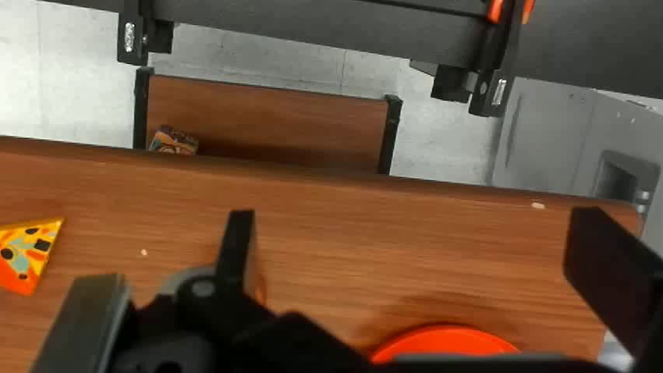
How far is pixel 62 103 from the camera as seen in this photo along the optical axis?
3.607ft

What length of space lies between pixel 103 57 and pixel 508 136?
0.784m

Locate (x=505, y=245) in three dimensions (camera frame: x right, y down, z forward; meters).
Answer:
(0.139, 0.047, 0.465)

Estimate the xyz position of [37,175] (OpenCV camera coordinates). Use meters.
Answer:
(-0.221, -0.008, 0.423)

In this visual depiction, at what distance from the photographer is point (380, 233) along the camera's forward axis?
0.455 metres

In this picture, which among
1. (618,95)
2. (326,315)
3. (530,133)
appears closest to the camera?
(326,315)

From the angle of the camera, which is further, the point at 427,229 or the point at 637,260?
the point at 427,229

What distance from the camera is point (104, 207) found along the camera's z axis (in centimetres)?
43.7

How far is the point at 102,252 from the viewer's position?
0.450 meters

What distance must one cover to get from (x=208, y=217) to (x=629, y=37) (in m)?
0.348

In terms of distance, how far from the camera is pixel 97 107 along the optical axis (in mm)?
1105

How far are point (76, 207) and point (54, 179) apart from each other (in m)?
0.027

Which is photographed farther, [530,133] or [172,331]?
[530,133]

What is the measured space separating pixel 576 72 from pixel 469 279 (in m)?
0.184

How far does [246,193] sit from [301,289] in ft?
0.312

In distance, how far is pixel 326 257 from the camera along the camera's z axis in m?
0.461

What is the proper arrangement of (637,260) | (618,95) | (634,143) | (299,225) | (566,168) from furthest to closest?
1. (566,168)
2. (618,95)
3. (634,143)
4. (299,225)
5. (637,260)

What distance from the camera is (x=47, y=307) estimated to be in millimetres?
464

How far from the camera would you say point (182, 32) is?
105.4 cm

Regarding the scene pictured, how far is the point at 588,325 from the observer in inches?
19.85

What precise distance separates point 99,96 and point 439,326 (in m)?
0.870

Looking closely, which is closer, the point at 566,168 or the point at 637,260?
the point at 637,260

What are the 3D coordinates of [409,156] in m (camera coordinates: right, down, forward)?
(0.157, -0.061, 1.169)
